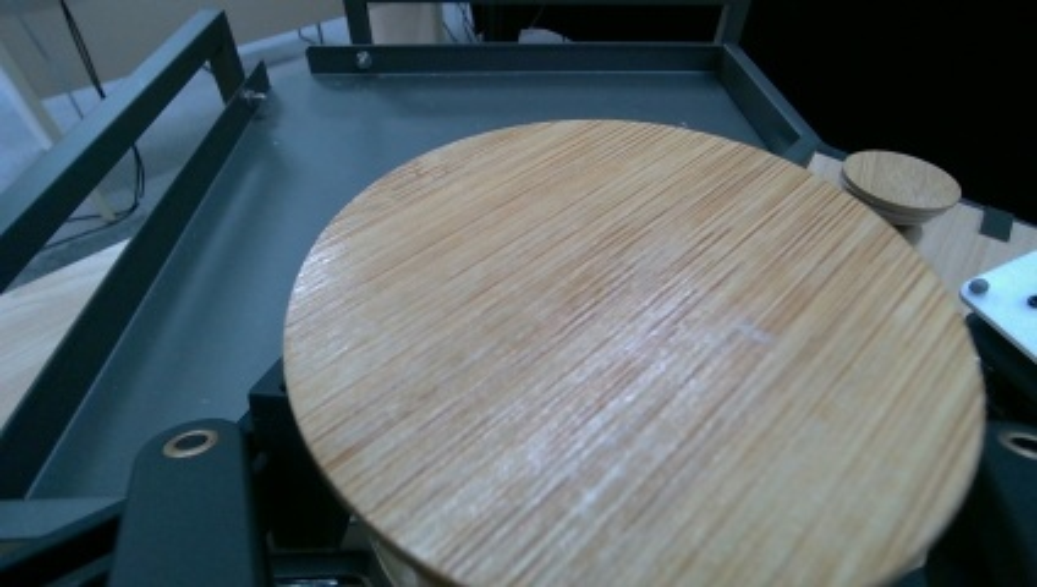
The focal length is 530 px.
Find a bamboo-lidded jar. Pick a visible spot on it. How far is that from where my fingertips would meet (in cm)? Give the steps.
Where the fingertips would meet: at (563, 329), depth ≈ 11.4 cm
Bamboo-lidded jar: at (637, 355), depth ≈ 6.1 cm
Forward = object depth - fingertip depth = 6.1 - 11.4 = -5.3 cm
Right of the fingertips ≈ 0.4 cm
Down from the fingertips ≈ 0.0 cm
Straight-line distance = sqrt(forward^2 + right^2 + down^2) = sqrt((-5.3)^2 + 0.4^2 + 0.0^2) = 5.3 cm
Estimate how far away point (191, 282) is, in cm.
20.1
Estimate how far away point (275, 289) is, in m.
0.199
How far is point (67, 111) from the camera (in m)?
1.390
